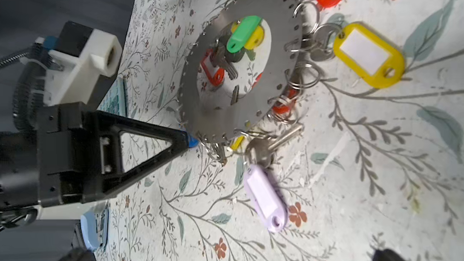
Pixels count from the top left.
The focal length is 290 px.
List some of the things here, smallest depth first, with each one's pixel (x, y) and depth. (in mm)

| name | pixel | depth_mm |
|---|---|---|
| yellow key tag | [380, 65] | 159 |
| metal key | [321, 51] | 196 |
| purple key tag | [269, 207] | 201 |
| metal key | [261, 151] | 224 |
| green key tag | [247, 26] | 258 |
| metal key | [220, 60] | 284 |
| red key tag | [215, 74] | 285 |

